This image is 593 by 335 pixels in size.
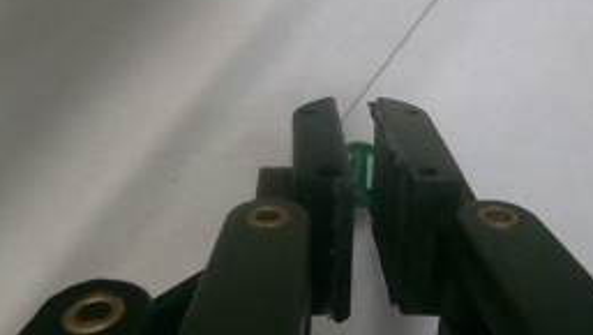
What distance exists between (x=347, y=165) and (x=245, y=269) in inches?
1.10

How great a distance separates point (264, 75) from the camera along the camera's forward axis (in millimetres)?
122

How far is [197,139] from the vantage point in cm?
11.7

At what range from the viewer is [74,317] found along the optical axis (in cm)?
6.3

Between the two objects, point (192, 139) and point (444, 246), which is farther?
point (192, 139)

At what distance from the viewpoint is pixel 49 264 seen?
0.109m

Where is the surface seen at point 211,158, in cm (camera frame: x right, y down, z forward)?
(-1.9, -0.2, 11.6)

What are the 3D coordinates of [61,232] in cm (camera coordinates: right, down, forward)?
(-5.1, 1.4, 11.1)

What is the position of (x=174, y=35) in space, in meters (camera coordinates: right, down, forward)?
(-0.030, -0.032, 0.125)

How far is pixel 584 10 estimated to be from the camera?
0.131 meters

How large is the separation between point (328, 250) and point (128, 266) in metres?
0.049

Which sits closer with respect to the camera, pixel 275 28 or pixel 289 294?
pixel 289 294

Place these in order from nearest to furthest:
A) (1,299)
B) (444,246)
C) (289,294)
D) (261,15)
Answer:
1. (289,294)
2. (444,246)
3. (1,299)
4. (261,15)

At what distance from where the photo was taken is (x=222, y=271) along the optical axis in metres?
0.067

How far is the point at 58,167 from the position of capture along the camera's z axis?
0.378ft

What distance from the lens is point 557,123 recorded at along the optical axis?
0.398ft

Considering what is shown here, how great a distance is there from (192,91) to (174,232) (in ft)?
0.110

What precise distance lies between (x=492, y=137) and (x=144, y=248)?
85mm

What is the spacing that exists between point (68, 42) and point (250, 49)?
4.4 cm

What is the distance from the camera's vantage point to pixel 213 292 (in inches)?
2.49

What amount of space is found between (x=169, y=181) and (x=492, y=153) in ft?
0.249

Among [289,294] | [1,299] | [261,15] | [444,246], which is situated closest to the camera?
[289,294]

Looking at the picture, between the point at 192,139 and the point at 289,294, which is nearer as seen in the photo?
the point at 289,294
